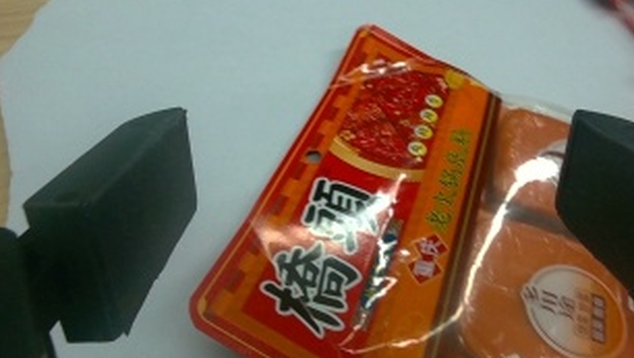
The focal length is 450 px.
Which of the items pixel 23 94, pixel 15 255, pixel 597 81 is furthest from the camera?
pixel 597 81

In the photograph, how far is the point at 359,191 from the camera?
19.7 centimetres

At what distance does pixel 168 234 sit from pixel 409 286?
0.11 m

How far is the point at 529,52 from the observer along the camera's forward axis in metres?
0.27

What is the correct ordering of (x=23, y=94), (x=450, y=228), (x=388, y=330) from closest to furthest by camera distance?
(x=388, y=330) < (x=450, y=228) < (x=23, y=94)

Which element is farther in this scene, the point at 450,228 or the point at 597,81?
the point at 597,81

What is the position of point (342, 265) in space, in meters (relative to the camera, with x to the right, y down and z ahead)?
(0.010, 0.033, 0.175)

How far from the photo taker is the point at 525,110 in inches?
8.49

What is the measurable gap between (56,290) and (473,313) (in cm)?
13.5

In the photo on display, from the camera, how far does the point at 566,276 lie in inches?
6.49

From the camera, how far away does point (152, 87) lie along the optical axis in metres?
0.24

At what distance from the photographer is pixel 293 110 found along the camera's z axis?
0.770ft

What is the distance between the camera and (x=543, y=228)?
17.8cm

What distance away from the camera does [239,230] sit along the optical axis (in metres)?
0.18

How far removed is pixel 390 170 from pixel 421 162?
0.01 meters

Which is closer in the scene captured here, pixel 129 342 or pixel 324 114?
pixel 129 342

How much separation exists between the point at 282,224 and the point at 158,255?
0.10 meters

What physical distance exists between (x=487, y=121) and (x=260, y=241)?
0.12 meters

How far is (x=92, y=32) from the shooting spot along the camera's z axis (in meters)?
0.26

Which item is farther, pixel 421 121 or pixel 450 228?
pixel 421 121

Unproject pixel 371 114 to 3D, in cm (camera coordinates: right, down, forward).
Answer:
(2.8, -3.3, 22.5)

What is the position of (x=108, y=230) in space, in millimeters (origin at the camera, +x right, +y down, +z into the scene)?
(-31, 8, 71)

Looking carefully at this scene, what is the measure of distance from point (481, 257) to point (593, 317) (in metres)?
0.04
